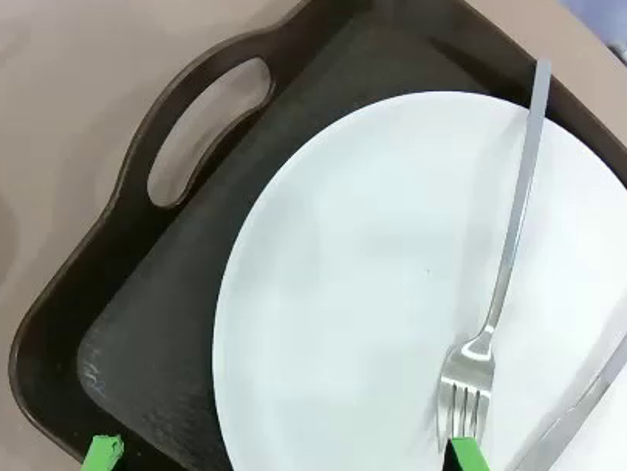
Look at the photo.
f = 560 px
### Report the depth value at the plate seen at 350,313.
24.5 centimeters.

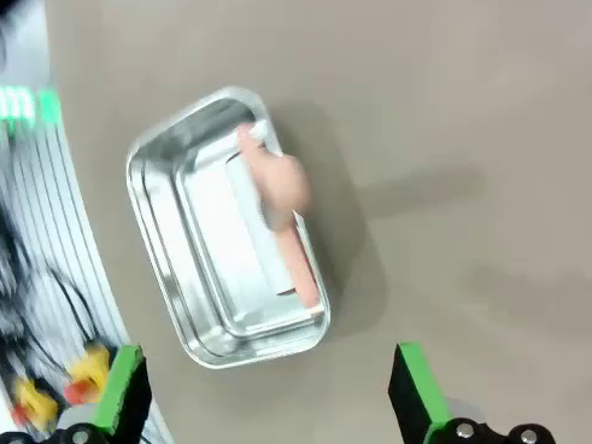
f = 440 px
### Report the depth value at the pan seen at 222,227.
37.0 centimeters.

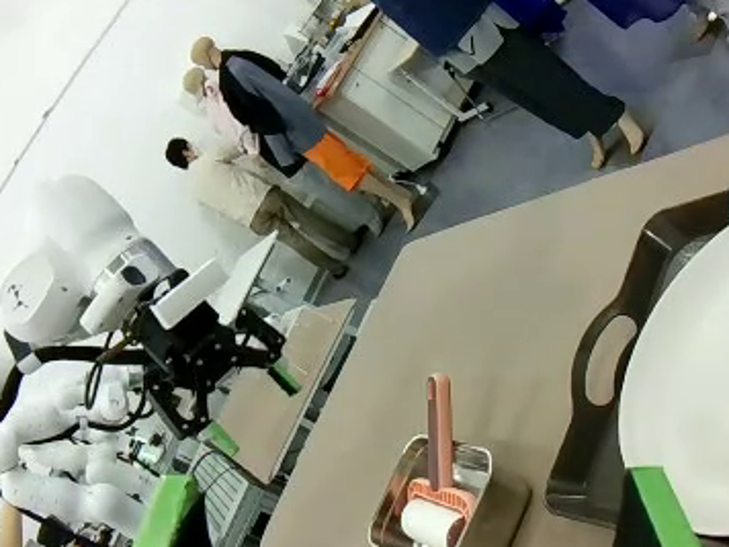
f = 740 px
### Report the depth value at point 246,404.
267.7 centimeters.

